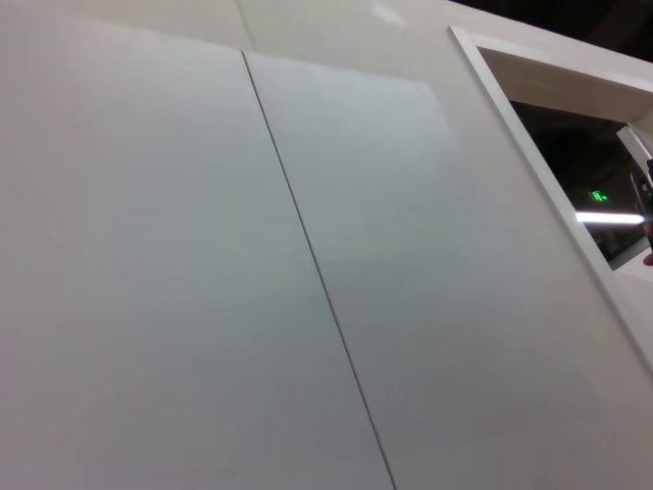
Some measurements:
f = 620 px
**Question:** Any pale panelled wall in view? Write 1 for yes and 0 for no.
**Answer:** 1

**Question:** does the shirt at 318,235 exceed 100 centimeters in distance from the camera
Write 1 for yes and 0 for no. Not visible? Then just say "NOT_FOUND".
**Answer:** NOT_FOUND

